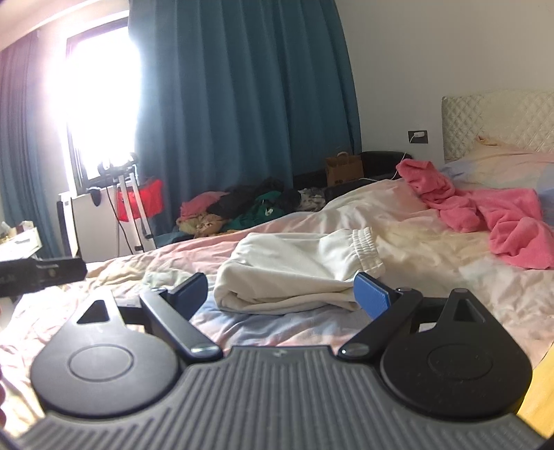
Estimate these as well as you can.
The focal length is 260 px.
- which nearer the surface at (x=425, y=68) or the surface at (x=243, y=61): The surface at (x=425, y=68)
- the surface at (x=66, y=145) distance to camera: 147cm
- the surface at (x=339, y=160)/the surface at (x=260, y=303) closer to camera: The surface at (x=260, y=303)
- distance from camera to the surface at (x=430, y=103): 131cm
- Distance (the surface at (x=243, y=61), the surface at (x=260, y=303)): 181cm
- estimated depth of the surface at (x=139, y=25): 133cm
